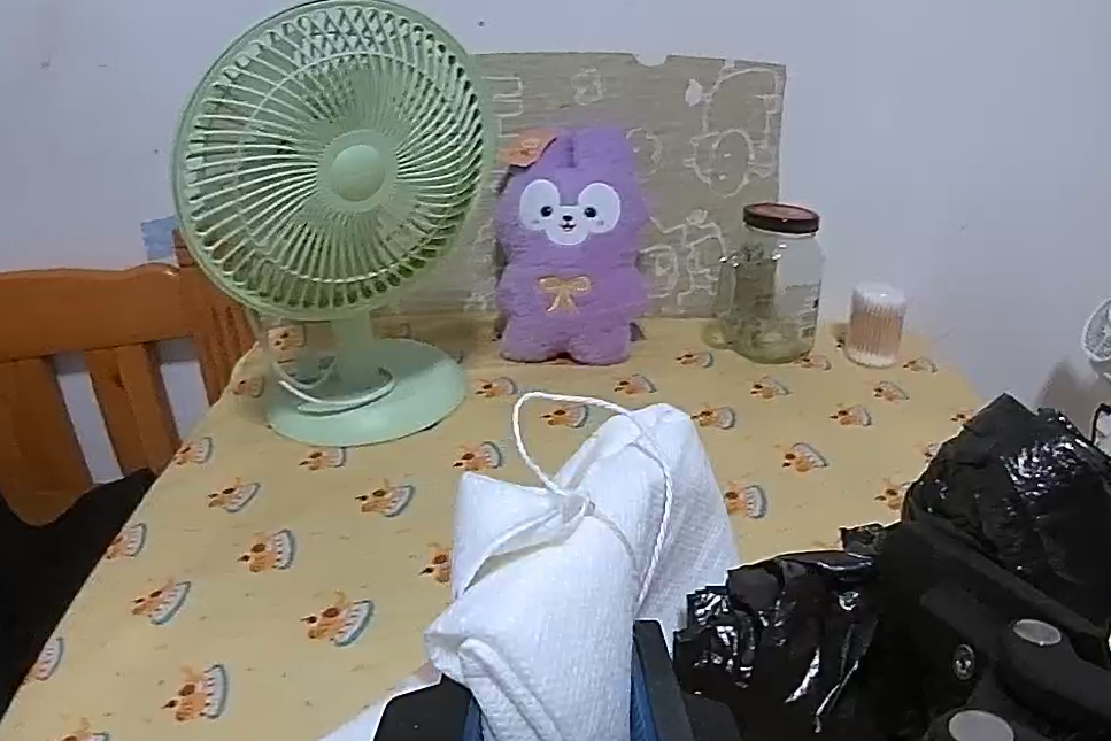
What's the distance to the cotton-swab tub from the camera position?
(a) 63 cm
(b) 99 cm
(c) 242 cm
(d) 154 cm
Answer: (a)
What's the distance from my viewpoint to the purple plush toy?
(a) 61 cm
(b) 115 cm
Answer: (a)
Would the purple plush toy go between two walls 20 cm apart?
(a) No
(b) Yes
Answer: (b)
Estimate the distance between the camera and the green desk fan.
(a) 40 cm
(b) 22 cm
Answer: (a)
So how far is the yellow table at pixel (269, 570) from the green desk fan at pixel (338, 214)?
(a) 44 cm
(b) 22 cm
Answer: (b)
